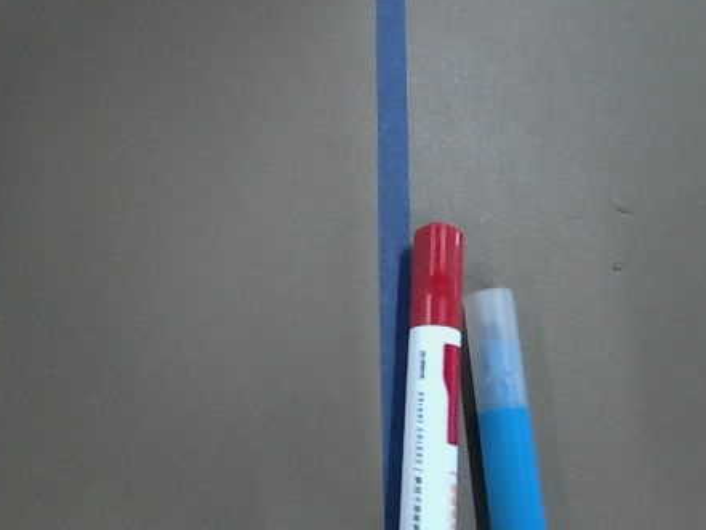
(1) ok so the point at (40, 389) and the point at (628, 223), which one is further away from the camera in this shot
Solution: the point at (628, 223)
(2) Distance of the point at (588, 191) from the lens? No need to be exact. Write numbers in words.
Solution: twenty-five centimetres
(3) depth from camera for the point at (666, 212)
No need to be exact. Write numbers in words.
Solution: twenty-five centimetres
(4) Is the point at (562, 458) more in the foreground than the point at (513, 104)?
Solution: yep
